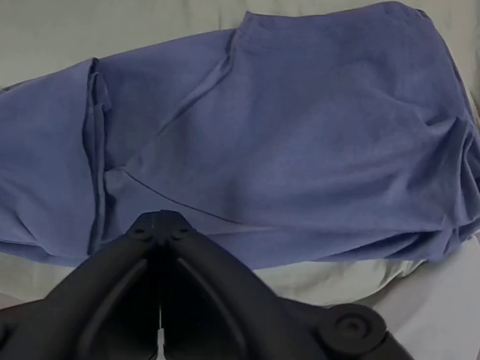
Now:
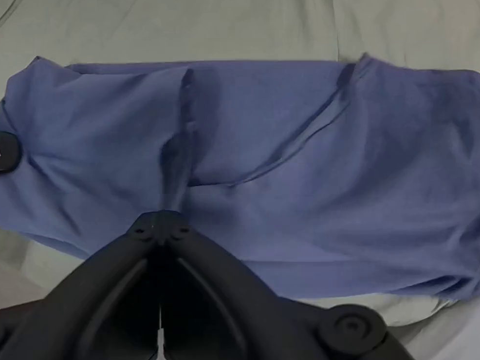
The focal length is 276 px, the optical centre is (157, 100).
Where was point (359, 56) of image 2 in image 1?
[243, 17]
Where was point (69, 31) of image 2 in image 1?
out of view
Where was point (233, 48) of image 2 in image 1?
[123, 42]
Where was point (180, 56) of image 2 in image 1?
[79, 60]
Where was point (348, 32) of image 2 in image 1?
out of view
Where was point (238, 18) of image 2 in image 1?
[128, 14]
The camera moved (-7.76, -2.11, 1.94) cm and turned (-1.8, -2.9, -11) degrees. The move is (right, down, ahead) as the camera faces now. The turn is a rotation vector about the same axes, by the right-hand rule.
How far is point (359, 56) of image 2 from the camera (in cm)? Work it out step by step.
Match in image 1: (243, 17)
Lens distortion: too large to triangulate
Depth ~ 19.8 cm
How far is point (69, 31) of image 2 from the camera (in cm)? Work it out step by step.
Match in image 1: out of view, so can't triangulate
Depth ~ 33.1 cm
